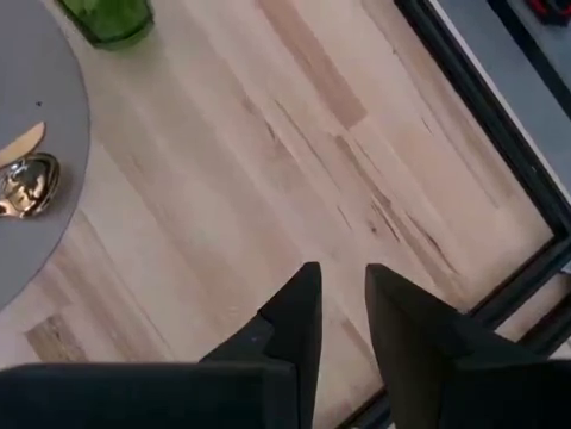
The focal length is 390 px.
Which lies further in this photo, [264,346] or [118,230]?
[118,230]

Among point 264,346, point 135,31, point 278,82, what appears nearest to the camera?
point 264,346

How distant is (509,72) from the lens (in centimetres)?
133.9

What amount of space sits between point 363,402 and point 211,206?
0.224 metres

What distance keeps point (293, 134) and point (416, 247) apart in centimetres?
16.2

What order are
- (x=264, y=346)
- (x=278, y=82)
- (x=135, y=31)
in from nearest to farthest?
(x=264, y=346) < (x=135, y=31) < (x=278, y=82)

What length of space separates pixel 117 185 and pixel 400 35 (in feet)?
1.024

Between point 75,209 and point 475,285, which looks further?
point 475,285

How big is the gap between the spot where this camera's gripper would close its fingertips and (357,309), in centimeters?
26.1

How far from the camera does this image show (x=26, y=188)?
0.309 m

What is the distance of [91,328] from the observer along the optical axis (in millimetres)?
325

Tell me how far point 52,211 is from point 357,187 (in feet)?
0.868

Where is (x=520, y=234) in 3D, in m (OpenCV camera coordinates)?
(0.245, 0.020, 0.385)

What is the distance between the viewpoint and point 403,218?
0.371m

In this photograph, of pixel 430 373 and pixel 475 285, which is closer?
pixel 430 373

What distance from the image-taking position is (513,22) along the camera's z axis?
1364 mm

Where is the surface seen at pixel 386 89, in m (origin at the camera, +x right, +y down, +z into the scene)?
(0.102, -0.125, 0.383)

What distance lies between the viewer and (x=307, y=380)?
68 millimetres

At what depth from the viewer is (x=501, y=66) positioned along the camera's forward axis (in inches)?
52.65

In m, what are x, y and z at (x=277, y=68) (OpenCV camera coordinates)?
(-0.007, -0.139, 0.371)

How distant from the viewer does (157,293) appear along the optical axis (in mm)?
335

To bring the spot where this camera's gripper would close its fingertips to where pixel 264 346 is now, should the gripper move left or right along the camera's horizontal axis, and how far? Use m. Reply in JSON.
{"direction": "left", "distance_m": 0.021}

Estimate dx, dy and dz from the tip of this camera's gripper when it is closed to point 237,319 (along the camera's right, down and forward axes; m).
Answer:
(-0.059, 0.073, 0.232)

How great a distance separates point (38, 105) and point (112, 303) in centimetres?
17.9

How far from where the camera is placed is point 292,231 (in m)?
0.355

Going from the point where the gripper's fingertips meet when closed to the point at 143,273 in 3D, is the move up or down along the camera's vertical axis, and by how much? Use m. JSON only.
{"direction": "down", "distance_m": 0.031}

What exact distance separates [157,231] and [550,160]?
1459mm
